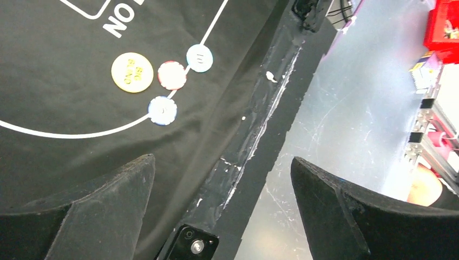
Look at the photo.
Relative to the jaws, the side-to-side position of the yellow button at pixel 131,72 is 11.8 centimeters left.
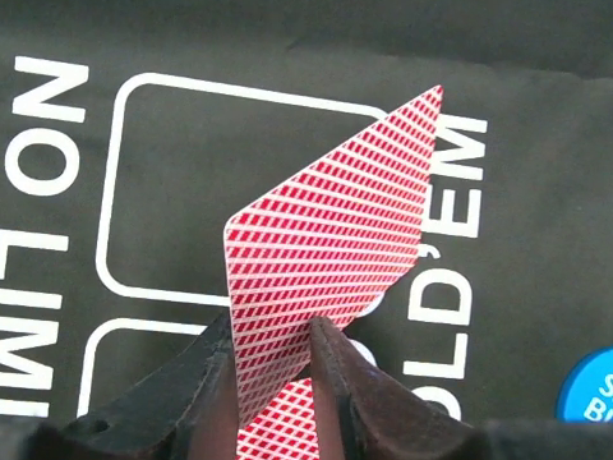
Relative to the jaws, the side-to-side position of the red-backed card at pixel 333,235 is 1.5 centimeters right.
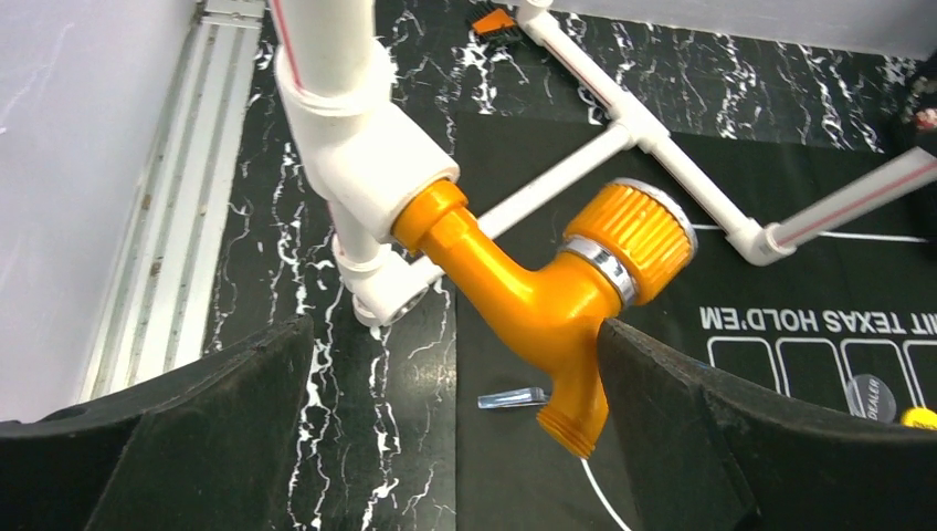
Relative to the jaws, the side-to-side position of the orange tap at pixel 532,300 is 2.6 centimeters right.
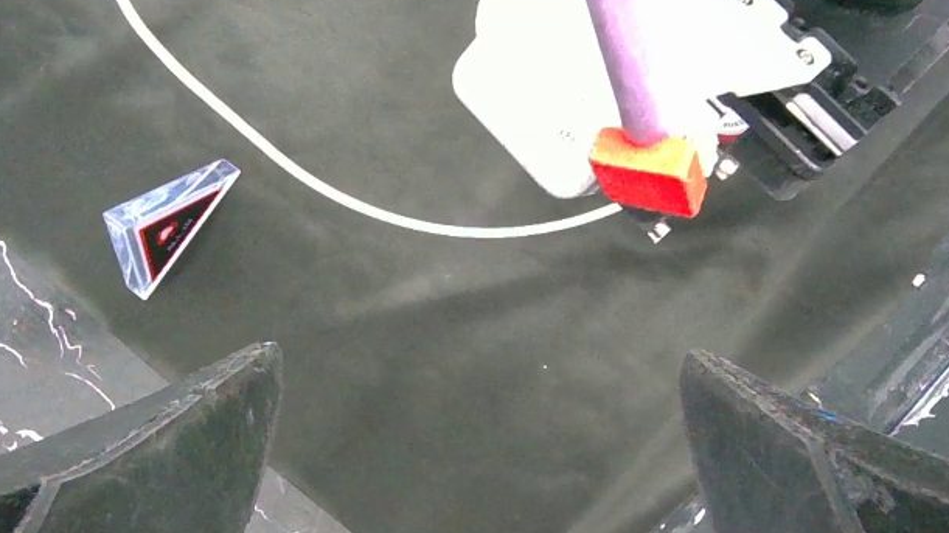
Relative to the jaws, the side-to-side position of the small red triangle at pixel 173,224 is 12.6 centimeters left.
